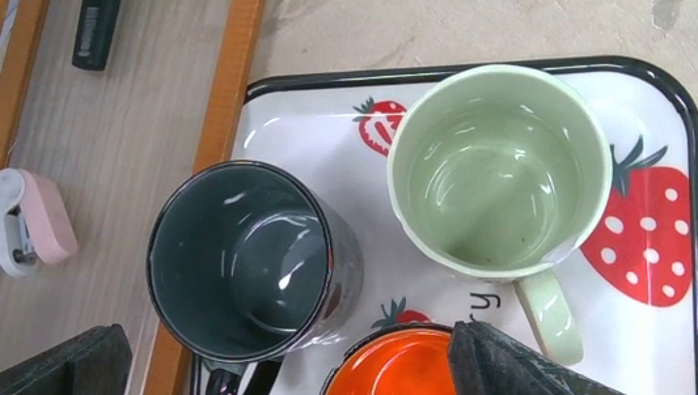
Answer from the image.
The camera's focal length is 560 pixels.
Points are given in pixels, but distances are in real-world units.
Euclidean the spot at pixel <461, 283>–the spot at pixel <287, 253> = 4 inches.
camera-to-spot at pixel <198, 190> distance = 10 inches.
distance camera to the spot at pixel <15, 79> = 15 inches.
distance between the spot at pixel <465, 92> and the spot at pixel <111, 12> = 10 inches.
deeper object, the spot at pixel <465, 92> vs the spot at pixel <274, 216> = The spot at pixel <274, 216>.
